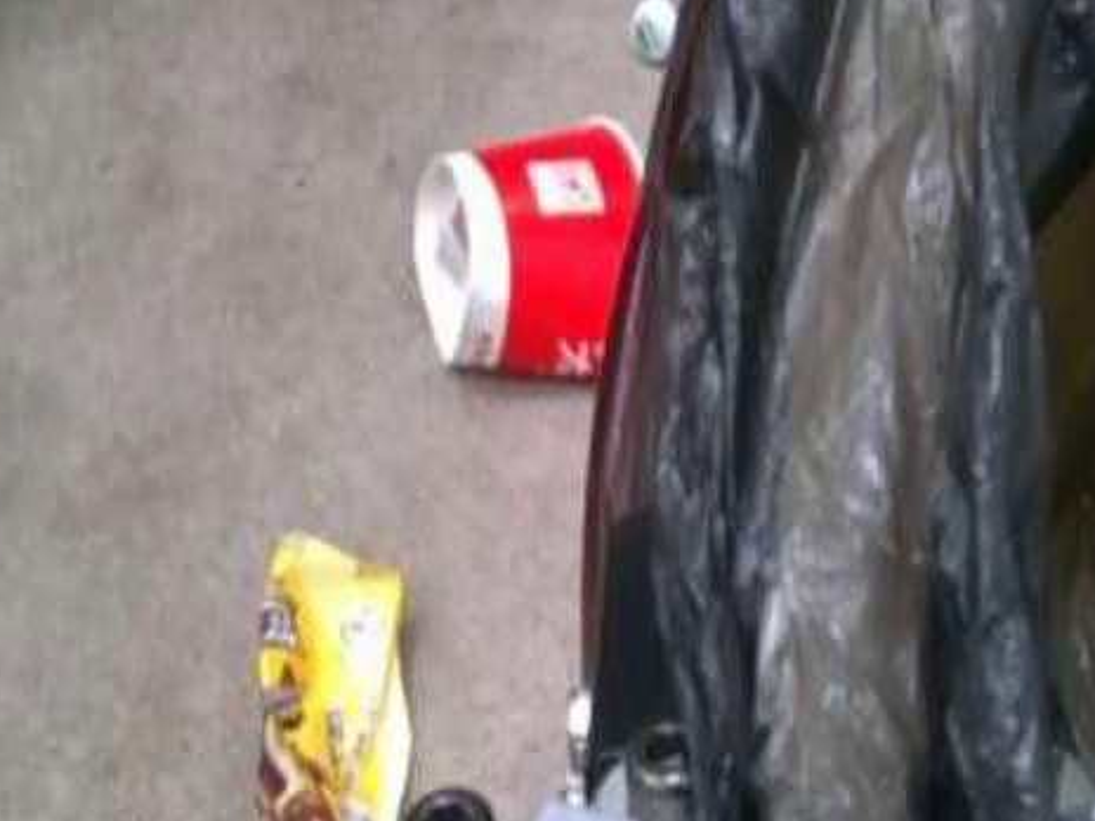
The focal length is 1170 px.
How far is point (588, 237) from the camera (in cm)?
61.7
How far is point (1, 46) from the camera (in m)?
0.81
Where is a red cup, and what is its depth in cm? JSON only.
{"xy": [518, 222], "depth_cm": 60.5}
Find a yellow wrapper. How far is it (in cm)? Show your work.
Pixel: (338, 723)
Edge pixels: (263, 721), (407, 721)
Apparent size = 407 - 263 = 144 px
Physical size ≈ 6.2 cm
Distance from the camera = focal length × physical size / apparent size = 1170 × 6.2 / 144 = 50.4 cm
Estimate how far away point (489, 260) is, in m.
0.60
